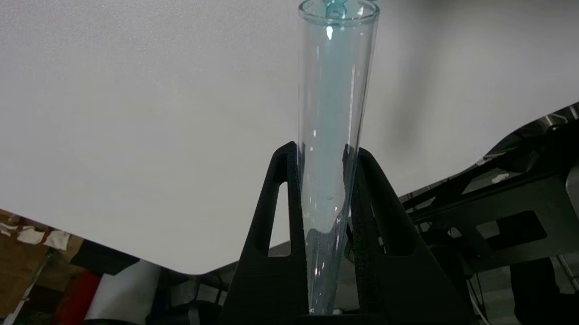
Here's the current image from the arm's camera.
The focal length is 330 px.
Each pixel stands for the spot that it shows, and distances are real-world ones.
The Euclidean distance from the spot at (126, 292) to the spot at (178, 290) measures 36.2 centimetres.
In this photo, of the spot at (387, 277) and the spot at (174, 245), the more distant one is the spot at (174, 245).
The camera sees the spot at (216, 164) at a depth of 28.2 centimetres.
The image puts the spot at (126, 292) at a depth of 204.1 centimetres.
In camera coordinates, the spot at (132, 247) has a depth of 41.9 centimetres.
